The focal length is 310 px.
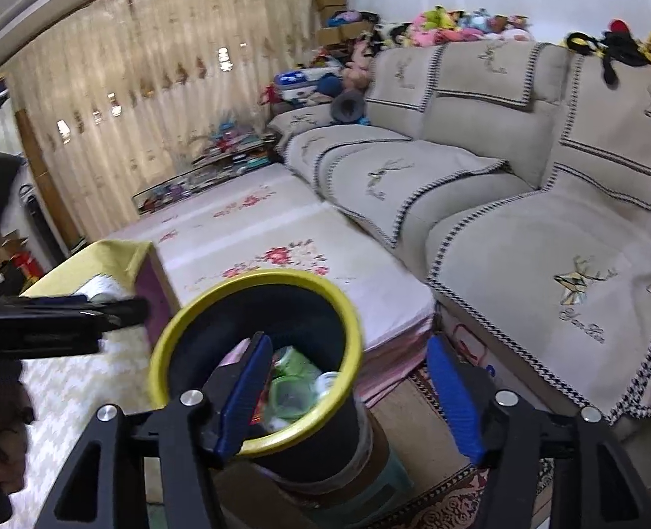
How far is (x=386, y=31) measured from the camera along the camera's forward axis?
1694 millimetres

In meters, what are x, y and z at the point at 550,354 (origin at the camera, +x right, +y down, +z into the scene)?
(0.442, 0.181, 0.470)

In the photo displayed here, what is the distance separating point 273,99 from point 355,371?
2578mm

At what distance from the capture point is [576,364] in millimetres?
412

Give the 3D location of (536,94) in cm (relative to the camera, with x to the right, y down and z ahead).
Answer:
(80.6, -66.5, 84.4)

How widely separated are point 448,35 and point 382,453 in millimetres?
1839

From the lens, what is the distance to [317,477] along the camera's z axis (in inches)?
14.74

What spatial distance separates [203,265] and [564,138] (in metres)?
1.618

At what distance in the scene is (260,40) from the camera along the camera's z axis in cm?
218.8

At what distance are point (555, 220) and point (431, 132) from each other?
37.71 inches

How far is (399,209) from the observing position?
0.938 metres

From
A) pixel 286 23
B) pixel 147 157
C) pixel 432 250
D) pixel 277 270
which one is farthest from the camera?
pixel 147 157

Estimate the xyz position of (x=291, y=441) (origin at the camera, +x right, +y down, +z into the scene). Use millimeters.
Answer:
(-29, 137, 208)

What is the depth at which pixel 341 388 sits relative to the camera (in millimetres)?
237

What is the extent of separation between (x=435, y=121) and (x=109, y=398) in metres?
1.628

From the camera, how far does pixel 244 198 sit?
6.414 ft

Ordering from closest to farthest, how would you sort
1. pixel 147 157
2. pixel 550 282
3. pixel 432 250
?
pixel 550 282, pixel 432 250, pixel 147 157

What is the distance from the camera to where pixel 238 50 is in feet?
7.157

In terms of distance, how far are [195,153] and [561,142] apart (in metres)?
2.822

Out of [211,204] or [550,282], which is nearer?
[550,282]

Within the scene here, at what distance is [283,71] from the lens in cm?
243.3

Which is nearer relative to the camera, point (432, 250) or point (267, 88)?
point (432, 250)

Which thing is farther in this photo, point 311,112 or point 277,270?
point 311,112
